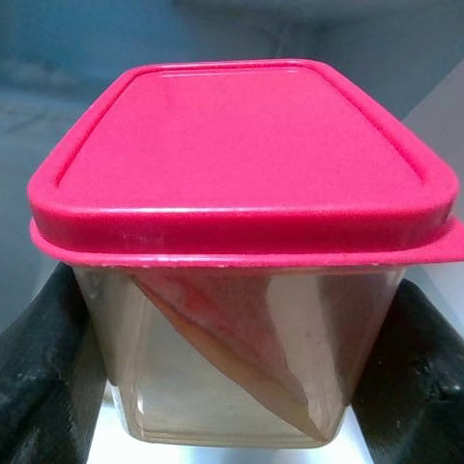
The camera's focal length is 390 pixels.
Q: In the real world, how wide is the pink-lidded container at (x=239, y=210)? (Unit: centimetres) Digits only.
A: 7.3
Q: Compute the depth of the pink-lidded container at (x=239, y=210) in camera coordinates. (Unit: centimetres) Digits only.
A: 5.3
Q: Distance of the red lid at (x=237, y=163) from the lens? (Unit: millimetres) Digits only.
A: 65
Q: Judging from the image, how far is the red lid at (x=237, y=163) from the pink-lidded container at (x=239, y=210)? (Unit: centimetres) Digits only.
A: 1.5
